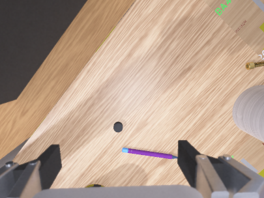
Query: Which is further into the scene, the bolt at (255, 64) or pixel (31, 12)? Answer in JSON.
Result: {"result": "pixel (31, 12)"}
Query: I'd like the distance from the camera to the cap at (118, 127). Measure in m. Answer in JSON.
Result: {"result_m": 0.341}
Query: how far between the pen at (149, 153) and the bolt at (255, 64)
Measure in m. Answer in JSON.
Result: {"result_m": 0.235}
